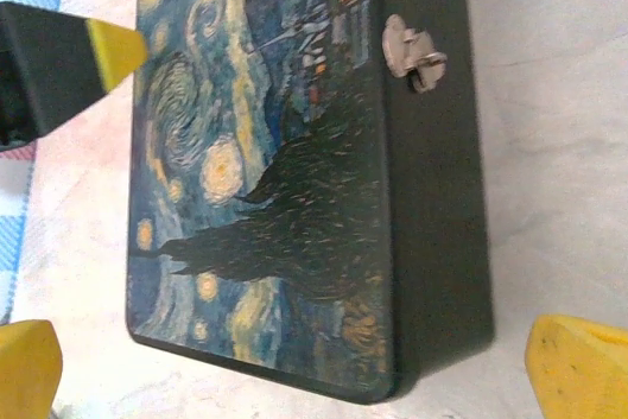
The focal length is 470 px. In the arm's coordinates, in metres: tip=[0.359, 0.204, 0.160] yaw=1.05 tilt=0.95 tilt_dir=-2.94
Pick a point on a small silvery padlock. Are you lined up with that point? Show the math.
Small silvery padlock: at (411, 55)
Spot straight below the gripper: (525, 296)
Error right in the picture ≈ -0.007 m
Error up in the picture ≈ 0.089 m
Picture right, in the arm's axes = (cos(yaw), sin(yaw)) = (cos(1.05), sin(1.05)) = (0.498, 0.867)
Picture up, in the arm's axes = (-sin(yaw), cos(yaw)) = (-0.867, 0.498)
Move = error right × picture right + error up × picture up = -0.007 × (0.498, 0.867) + 0.089 × (-0.867, 0.498) = (-0.081, 0.038) m
Target = tip + move = (0.359, 0.204) + (-0.081, 0.038) = (0.278, 0.242) m
Distance to move = √((-0.081)² + 0.038²) = 0.089 m
Lined up (within 0.02 m)? 0.089 ≥ 0.02, so no
